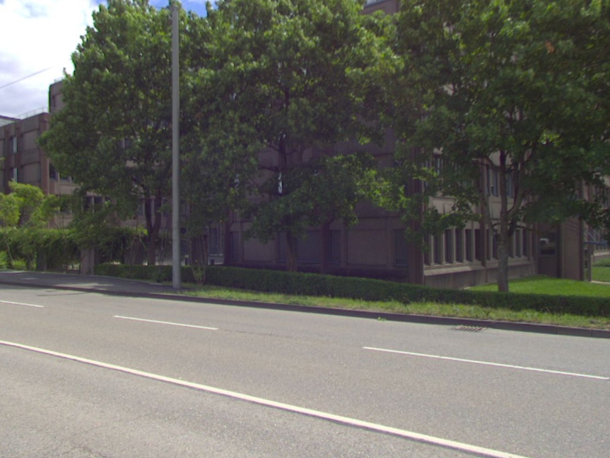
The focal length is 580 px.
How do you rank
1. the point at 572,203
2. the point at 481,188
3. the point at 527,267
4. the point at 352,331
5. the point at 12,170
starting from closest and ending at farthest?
the point at 352,331
the point at 572,203
the point at 481,188
the point at 527,267
the point at 12,170

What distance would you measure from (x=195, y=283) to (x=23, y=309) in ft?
36.0

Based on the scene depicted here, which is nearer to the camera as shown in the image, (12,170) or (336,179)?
(336,179)

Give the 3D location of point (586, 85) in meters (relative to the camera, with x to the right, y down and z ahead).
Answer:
(6.78, -3.37, 14.89)

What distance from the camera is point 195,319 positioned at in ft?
39.2

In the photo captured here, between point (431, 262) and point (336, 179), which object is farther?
point (431, 262)

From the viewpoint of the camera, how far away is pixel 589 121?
51.7ft

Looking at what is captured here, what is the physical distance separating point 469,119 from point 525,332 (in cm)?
739

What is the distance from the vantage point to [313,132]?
62.2ft

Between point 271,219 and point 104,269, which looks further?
point 104,269

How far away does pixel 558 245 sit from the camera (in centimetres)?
3950

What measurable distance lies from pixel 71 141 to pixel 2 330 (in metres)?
15.2

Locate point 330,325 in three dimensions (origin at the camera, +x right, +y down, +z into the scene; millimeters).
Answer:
(465, 1770, 11139)

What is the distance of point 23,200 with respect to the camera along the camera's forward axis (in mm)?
28492

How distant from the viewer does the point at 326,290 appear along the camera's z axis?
20.3 m

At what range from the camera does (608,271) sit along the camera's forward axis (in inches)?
1743

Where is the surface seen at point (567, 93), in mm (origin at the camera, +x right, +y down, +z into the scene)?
(6107, -3086, 14387)

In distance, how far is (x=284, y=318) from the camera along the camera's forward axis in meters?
12.3

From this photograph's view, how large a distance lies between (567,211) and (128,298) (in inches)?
493

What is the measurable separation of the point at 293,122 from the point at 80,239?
12402 millimetres

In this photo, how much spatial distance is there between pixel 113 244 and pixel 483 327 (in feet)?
61.4

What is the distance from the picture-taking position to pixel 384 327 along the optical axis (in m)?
11.0

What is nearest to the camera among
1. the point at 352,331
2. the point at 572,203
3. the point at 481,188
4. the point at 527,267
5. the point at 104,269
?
the point at 352,331
